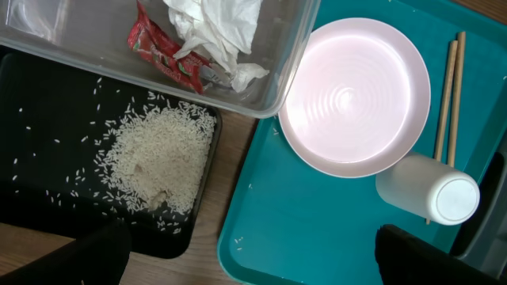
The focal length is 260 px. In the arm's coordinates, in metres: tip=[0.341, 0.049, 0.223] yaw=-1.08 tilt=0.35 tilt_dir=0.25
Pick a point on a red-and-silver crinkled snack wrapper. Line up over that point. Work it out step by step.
Red-and-silver crinkled snack wrapper: at (150, 43)
Where the gripper would land: (238, 149)
Error right in the image ≈ -0.086 m
Error up in the image ≈ 0.111 m
Image right, in the arm's axes = (cos(yaw), sin(yaw)) = (cos(-1.08), sin(-1.08)) = (0.471, -0.882)
Image up, in the arm's axes = (-sin(yaw), cos(yaw)) = (0.882, 0.471)
Move = error right × image right + error up × image up = -0.086 × (0.471, -0.882) + 0.111 × (0.882, 0.471) = (0.057, 0.128) m
New position = tip + move = (0.341, 0.049) + (0.057, 0.128) = (0.398, 0.177) m
Length of the move = √(0.057² + 0.128²) = 0.140 m
Already lined up (within 0.02 m)? 0.140 ≥ 0.02, so no
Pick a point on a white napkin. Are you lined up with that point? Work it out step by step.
White napkin: at (215, 24)
Where the gripper would land: (238, 149)
Error right in the image ≈ -0.023 m
Error up in the image ≈ 0.130 m
Image right, in the arm's axes = (cos(yaw), sin(yaw)) = (cos(-1.08), sin(-1.08)) = (0.471, -0.882)
Image up, in the arm's axes = (-sin(yaw), cos(yaw)) = (0.882, 0.471)
Move = error right × image right + error up × image up = -0.023 × (0.471, -0.882) + 0.130 × (0.882, 0.471) = (0.104, 0.082) m
New position = tip + move = (0.341, 0.049) + (0.104, 0.082) = (0.445, 0.131) m
Length of the move = √(0.104² + 0.082²) = 0.132 m
Lined up (within 0.02 m)? 0.132 ≥ 0.02, so no
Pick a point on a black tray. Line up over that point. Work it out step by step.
Black tray: at (46, 87)
Where the gripper would land: (238, 149)
Error right in the image ≈ -0.221 m
Error up in the image ≈ 0.073 m
Image right, in the arm's axes = (cos(yaw), sin(yaw)) = (cos(-1.08), sin(-1.08)) = (0.471, -0.882)
Image up, in the arm's axes = (-sin(yaw), cos(yaw)) = (0.882, 0.471)
Move = error right × image right + error up × image up = -0.221 × (0.471, -0.882) + 0.073 × (0.882, 0.471) = (-0.040, 0.229) m
New position = tip + move = (0.341, 0.049) + (-0.040, 0.229) = (0.301, 0.278) m
Length of the move = √((-0.040)² + 0.229²) = 0.232 m
Already lined up (within 0.02 m)? 0.232 ≥ 0.02, so no
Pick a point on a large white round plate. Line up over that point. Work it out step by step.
Large white round plate: at (354, 110)
Where the gripper would land: (238, 149)
Error right in the image ≈ 0.145 m
Error up in the image ≈ 0.050 m
Image right, in the arm's axes = (cos(yaw), sin(yaw)) = (cos(-1.08), sin(-1.08)) = (0.471, -0.882)
Image up, in the arm's axes = (-sin(yaw), cos(yaw)) = (0.882, 0.471)
Move = error right × image right + error up × image up = 0.145 × (0.471, -0.882) + 0.050 × (0.882, 0.471) = (0.112, -0.104) m
New position = tip + move = (0.341, 0.049) + (0.112, -0.104) = (0.453, -0.055) m
Length of the move = √(0.112² + (-0.104)²) = 0.153 m
Already lined up (within 0.02 m)? 0.153 ≥ 0.02, so no
